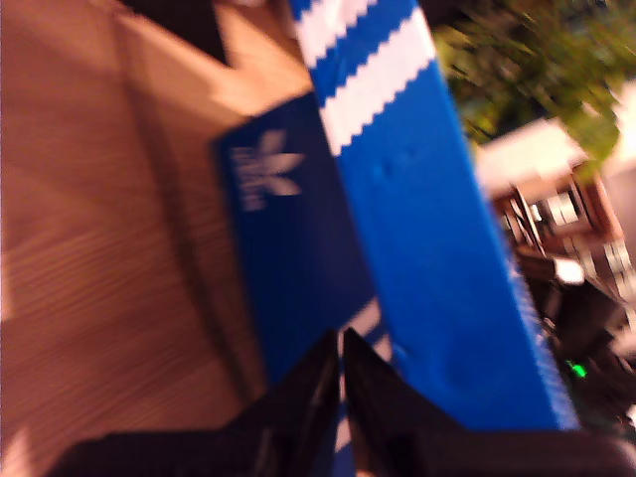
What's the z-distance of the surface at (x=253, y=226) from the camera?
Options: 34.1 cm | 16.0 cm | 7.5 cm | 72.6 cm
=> 34.1 cm
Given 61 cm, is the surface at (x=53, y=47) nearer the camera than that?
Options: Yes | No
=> Yes
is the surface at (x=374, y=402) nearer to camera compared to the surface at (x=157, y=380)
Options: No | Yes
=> Yes
